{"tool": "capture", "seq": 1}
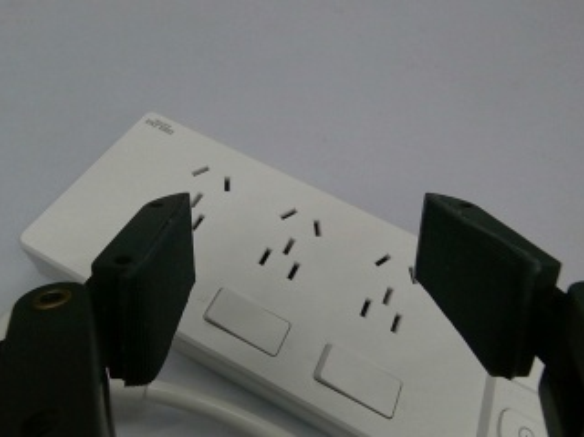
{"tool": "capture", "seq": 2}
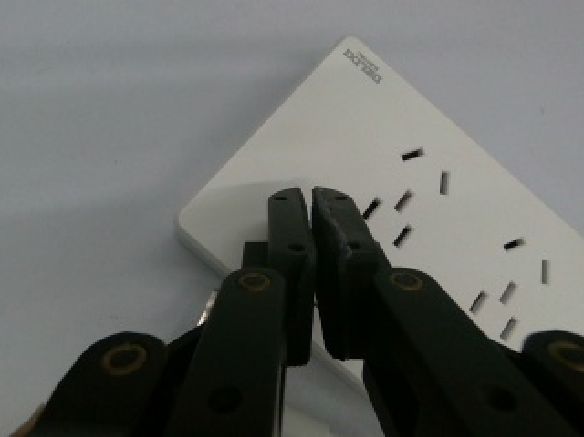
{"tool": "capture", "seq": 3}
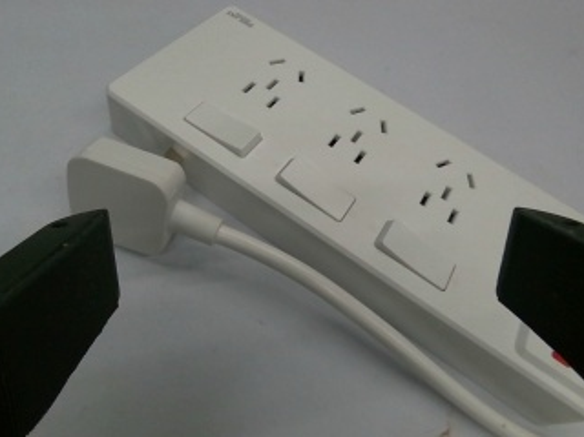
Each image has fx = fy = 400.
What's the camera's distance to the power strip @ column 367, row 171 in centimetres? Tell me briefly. Roughly 15.9 cm.
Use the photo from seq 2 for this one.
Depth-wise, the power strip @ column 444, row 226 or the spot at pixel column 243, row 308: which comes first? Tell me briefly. Going with the spot at pixel column 243, row 308.
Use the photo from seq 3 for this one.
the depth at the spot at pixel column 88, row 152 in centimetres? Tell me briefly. I'd say 12.7 cm.
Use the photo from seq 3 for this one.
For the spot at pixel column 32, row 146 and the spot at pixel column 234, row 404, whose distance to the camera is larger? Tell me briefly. Farther: the spot at pixel column 32, row 146
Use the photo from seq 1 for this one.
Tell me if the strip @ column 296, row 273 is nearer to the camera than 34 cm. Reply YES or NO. YES.
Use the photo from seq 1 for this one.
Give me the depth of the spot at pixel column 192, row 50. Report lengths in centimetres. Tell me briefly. Roughly 25.2 cm from the viewpoint.
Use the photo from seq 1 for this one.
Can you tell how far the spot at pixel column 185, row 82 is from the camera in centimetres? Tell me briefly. 23.5 cm, roughly.
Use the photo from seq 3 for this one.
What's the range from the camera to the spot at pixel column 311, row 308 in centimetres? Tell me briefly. The spot at pixel column 311, row 308 sits about 15.2 cm away.
